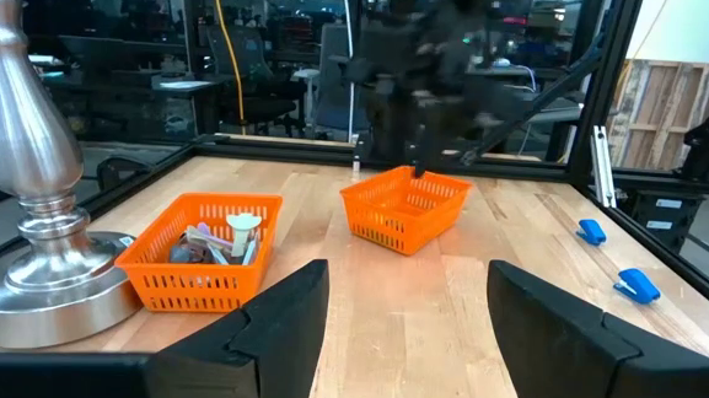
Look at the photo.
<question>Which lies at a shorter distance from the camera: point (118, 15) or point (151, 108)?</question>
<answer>point (151, 108)</answer>
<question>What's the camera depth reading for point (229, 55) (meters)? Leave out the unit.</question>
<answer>2.84</answer>
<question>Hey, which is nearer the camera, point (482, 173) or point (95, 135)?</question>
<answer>point (482, 173)</answer>
